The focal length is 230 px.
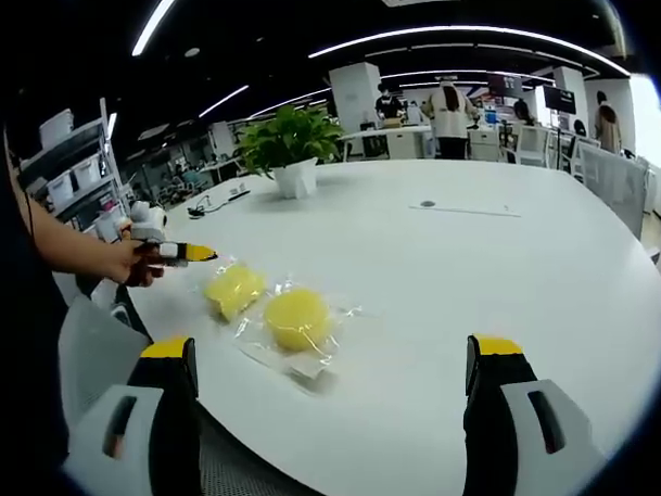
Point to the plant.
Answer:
[290, 147]

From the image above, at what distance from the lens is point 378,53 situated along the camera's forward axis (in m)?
3.72

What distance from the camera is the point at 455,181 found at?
2.118 ft

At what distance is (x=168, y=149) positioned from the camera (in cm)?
480.4

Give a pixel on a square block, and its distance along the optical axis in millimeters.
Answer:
(233, 290), 328 millimeters

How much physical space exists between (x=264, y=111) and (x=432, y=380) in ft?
22.30

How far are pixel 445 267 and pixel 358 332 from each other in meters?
0.18

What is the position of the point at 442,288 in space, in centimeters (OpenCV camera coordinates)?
(16.0, 5.9, 29.7)

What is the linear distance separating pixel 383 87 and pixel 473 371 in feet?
15.35

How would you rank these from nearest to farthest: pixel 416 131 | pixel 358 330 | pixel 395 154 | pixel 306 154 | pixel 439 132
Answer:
pixel 358 330, pixel 306 154, pixel 439 132, pixel 416 131, pixel 395 154

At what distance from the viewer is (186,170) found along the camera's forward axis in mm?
5274

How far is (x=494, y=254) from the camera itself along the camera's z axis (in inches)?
12.64

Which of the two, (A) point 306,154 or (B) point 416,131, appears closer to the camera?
(A) point 306,154

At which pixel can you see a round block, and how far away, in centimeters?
(297,316), 25.9 centimeters

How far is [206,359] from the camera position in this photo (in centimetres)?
26.2

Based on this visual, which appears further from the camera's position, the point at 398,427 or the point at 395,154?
the point at 395,154

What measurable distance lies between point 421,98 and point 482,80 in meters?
2.08

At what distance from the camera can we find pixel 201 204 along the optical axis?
1134 millimetres

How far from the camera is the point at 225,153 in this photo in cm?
546.5

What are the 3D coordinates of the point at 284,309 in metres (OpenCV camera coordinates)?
(-0.056, 0.077, 0.272)

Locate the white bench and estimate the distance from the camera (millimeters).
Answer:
(504, 266), 291 millimeters
